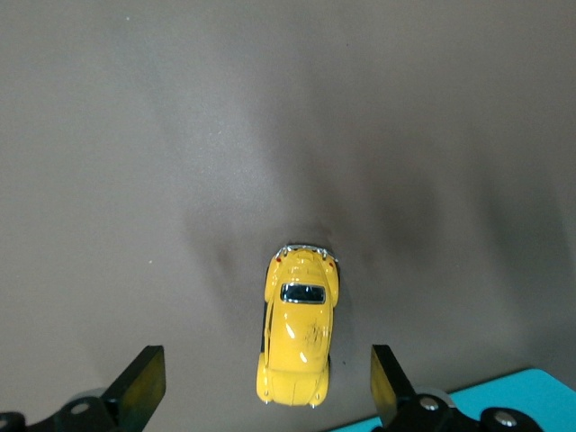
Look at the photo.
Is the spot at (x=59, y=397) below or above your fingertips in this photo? Below.
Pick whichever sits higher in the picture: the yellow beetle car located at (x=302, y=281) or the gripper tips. The yellow beetle car located at (x=302, y=281).
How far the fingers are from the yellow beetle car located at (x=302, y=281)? 0.048 meters.
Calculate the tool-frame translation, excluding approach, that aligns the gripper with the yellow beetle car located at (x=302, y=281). Right 0.017 meters and up 0.024 meters.
